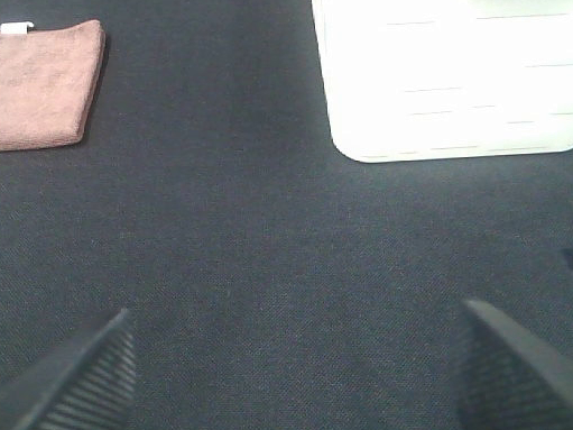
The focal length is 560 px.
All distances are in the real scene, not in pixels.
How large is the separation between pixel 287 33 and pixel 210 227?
9.73 inches

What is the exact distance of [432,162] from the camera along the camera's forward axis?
0.45 metres

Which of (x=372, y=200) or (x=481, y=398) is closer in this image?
(x=481, y=398)

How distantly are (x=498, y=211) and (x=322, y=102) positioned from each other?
17.8 cm

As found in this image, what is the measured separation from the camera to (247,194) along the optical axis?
17.21 inches

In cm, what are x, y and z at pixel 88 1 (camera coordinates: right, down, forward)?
(-21.4, -23.0, 60.6)

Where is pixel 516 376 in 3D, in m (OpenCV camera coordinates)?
(0.038, 0.027, 0.094)

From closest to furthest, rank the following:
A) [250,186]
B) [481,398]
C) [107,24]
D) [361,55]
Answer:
1. [481,398]
2. [361,55]
3. [250,186]
4. [107,24]

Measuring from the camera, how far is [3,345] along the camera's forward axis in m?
0.37

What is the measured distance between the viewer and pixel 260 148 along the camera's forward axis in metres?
0.47

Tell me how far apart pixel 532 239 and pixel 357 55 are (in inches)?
7.20

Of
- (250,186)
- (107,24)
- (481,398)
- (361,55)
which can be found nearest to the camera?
(481,398)

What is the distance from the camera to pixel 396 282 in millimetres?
387

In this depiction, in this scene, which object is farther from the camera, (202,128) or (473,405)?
(202,128)

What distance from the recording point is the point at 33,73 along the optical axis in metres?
0.52

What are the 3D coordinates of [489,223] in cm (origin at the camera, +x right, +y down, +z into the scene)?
(14.9, 0.6, 41.4)

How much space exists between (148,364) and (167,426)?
4.1 centimetres

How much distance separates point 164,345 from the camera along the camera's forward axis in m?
0.36

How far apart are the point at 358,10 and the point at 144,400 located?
0.877 feet

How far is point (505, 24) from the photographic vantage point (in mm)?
343

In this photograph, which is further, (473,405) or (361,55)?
(361,55)

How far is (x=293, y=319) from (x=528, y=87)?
0.23 m

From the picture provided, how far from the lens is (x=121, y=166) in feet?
1.51
